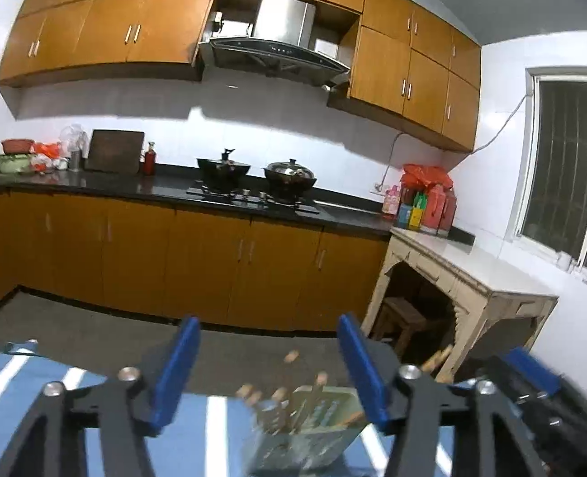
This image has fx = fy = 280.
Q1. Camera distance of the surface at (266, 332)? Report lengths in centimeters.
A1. 163.1 cm

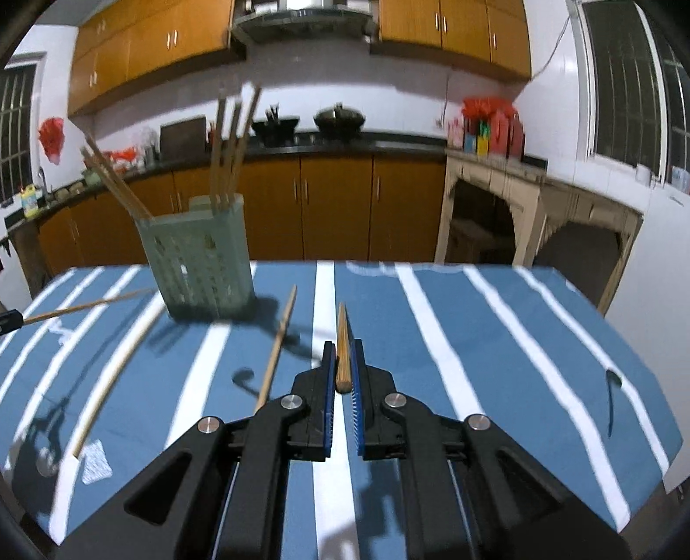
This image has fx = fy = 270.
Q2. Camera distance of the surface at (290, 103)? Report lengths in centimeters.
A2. 155.6 cm

